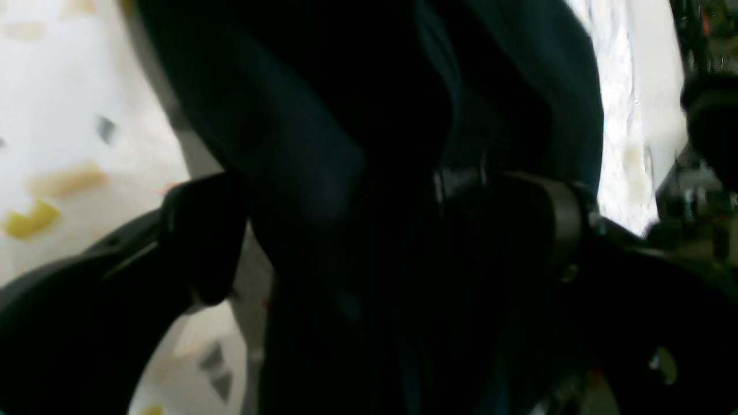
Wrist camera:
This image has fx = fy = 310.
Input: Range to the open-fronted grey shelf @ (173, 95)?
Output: I don't see any open-fronted grey shelf in this image.
